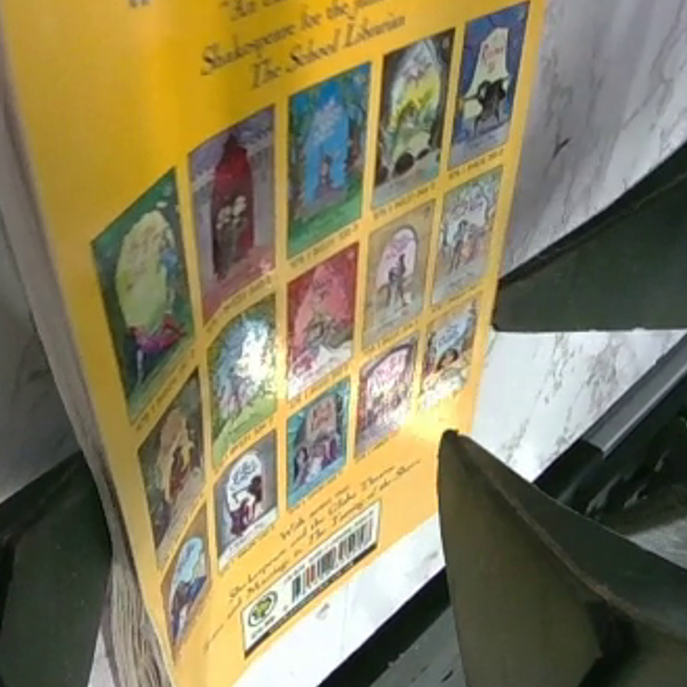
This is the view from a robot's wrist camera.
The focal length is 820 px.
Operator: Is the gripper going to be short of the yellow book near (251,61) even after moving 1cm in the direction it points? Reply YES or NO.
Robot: YES.
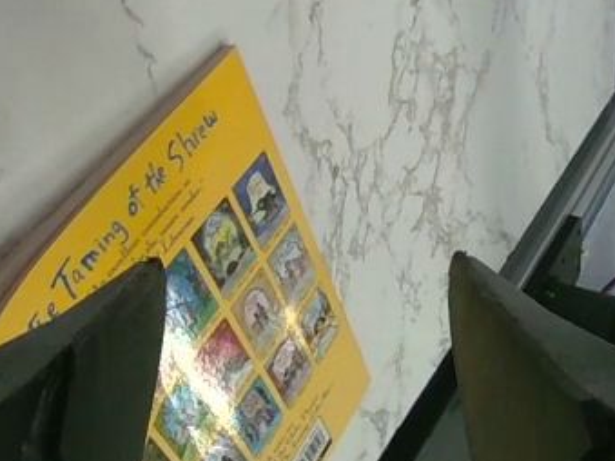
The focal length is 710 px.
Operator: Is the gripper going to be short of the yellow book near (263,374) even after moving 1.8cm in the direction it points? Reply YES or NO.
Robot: YES.
